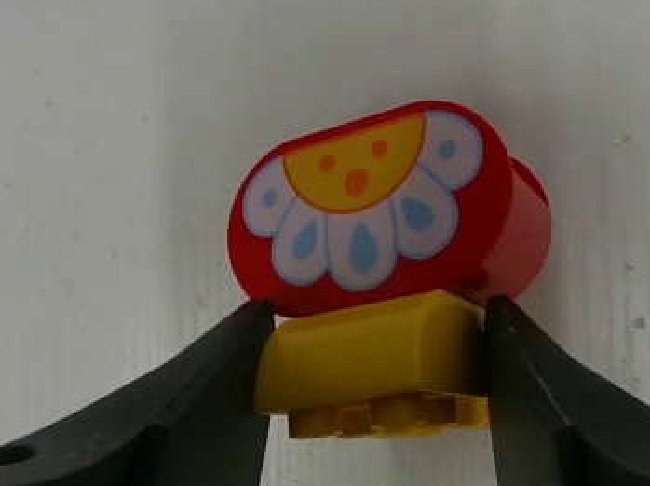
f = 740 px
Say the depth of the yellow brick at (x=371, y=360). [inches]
4.9 inches.
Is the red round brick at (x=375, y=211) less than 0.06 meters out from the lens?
No.
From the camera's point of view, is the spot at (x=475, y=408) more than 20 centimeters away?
No.
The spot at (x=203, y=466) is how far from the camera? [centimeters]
9.9 centimeters.
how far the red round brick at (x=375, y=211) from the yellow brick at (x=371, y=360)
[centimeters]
3.0 centimeters.
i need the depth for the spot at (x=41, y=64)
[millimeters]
208 millimeters.
